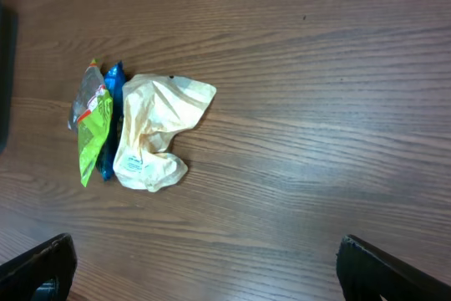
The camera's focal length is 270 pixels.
Prompt: Is the pale green packet to your left, gripper-wise?
Response: Yes.

Prompt: Robot, how far forward along the approach axis is the pale green packet from your fingertips, in cm?
Response: ~31.8 centimetres.

